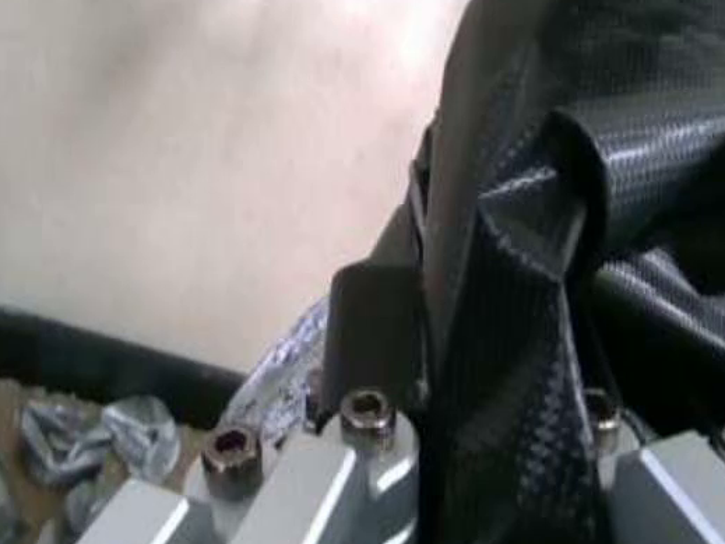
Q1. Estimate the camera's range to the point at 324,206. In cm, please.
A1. 44.8 centimetres.

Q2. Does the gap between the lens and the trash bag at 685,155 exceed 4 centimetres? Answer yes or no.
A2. Yes.

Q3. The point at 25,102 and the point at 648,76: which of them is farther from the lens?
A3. The point at 25,102.

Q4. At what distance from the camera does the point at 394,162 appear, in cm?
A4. 43.6 centimetres.

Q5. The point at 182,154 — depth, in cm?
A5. 41.2 centimetres.

